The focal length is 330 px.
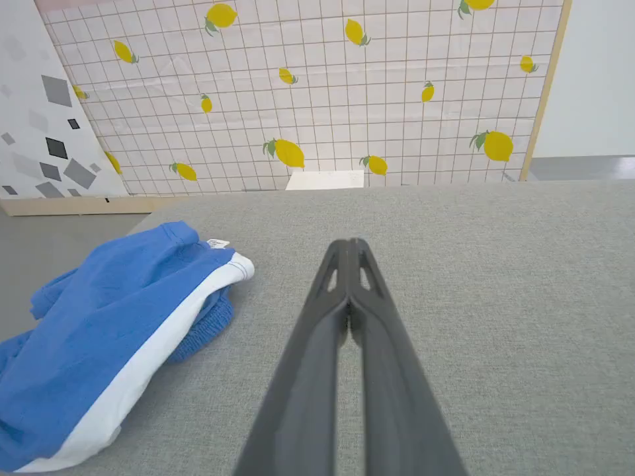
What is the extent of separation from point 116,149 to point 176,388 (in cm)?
98.9

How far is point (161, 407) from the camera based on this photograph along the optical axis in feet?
0.77

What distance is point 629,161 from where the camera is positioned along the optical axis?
3.245 feet

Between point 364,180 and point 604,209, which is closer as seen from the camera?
point 604,209

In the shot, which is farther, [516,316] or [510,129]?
[510,129]

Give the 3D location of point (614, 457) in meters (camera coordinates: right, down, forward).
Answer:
(0.169, 0.126, 0.169)

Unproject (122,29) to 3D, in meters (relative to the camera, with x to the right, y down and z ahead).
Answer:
(-0.480, -0.513, 0.778)

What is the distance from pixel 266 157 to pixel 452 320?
0.81m

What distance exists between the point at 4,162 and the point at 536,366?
151.1 cm

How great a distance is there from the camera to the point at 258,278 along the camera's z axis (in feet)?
1.05

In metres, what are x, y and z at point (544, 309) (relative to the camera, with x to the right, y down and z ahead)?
(0.179, 0.057, 0.245)

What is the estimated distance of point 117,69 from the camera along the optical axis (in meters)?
0.84

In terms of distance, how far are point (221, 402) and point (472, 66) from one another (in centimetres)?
85.0

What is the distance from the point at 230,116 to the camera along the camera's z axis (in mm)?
890

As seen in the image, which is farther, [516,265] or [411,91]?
[411,91]

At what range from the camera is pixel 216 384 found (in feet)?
0.79

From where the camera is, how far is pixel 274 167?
0.97 meters

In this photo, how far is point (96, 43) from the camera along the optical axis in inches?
31.68

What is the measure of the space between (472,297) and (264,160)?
2.652 feet

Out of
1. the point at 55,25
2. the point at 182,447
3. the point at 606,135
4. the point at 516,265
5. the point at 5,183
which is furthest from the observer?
the point at 5,183

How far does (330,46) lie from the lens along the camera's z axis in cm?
74.9

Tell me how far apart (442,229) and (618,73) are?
3.291 feet

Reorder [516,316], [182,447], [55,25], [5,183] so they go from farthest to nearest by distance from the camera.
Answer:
[5,183], [55,25], [516,316], [182,447]
